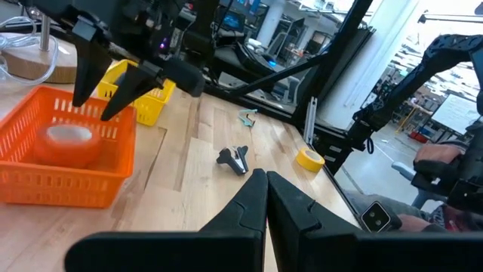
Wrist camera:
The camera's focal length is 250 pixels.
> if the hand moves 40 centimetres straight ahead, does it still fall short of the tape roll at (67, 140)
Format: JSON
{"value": false}
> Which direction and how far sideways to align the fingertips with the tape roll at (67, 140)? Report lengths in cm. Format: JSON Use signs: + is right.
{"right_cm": -19.9}
